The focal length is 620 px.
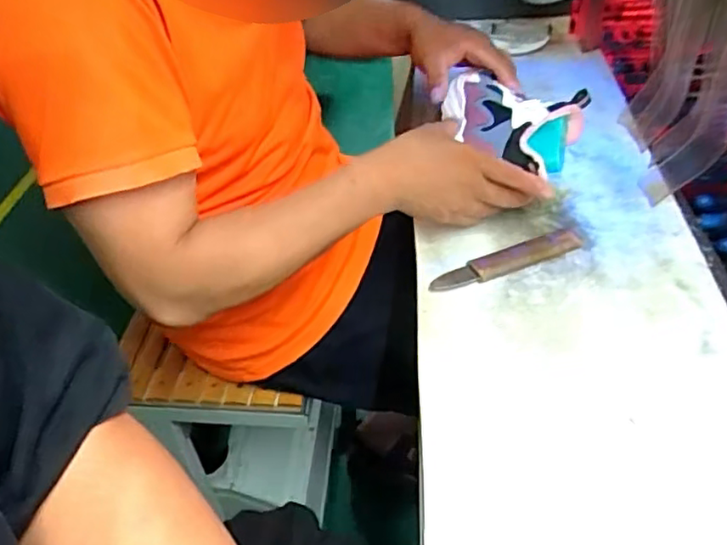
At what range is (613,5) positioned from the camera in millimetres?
1217

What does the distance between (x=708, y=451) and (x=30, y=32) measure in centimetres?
58.1

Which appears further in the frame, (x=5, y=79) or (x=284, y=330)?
(x=284, y=330)

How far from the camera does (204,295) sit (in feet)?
1.830

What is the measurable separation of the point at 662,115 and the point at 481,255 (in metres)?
0.323

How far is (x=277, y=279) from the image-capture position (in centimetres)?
58.5

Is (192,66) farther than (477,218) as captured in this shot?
No

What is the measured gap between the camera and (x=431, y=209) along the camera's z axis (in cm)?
60.5

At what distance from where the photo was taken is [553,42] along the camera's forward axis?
3.451ft

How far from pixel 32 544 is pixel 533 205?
56.6cm

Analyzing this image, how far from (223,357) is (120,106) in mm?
385

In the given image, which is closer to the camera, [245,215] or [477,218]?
[245,215]

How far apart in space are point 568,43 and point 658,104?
0.332m

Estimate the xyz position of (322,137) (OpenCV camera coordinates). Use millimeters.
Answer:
(-52, -171, 785)

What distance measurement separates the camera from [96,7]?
448mm

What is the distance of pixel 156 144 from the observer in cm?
49.8

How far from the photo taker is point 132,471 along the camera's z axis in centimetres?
31.7

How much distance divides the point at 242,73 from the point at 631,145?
48.7cm

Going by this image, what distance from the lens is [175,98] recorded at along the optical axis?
1.696 ft

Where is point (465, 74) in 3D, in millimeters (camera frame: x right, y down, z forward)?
(122, -237, 743)

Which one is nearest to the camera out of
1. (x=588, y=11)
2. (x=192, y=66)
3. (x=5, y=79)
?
(x=5, y=79)

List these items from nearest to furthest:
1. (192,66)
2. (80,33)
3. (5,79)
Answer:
(80,33) < (5,79) < (192,66)

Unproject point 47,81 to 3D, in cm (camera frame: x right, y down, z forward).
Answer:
(-22.5, -13.6, 44.1)
